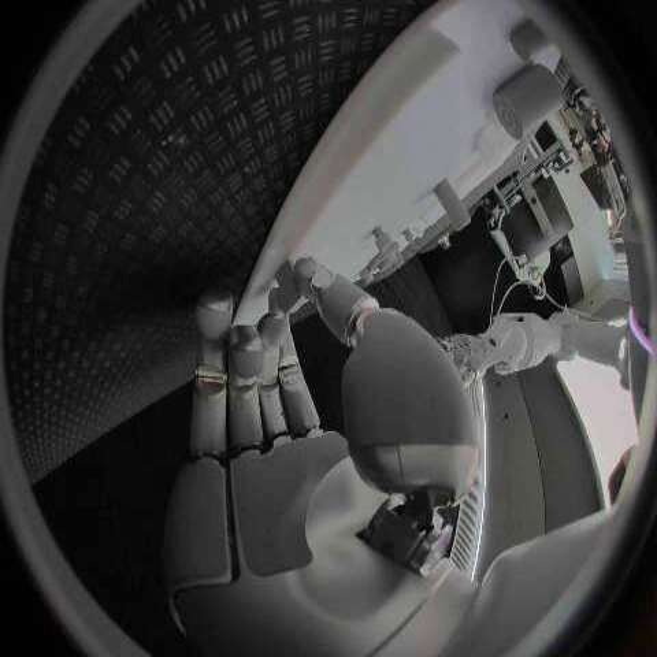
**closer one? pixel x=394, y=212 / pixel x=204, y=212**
pixel x=204, y=212

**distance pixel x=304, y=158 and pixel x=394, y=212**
approximately 87 mm

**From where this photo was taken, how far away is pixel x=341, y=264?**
approximately 188 mm

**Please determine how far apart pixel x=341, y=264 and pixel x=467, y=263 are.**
approximately 2787 mm

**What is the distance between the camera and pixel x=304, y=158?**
approximately 66 mm

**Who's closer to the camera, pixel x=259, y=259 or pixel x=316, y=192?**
pixel x=316, y=192

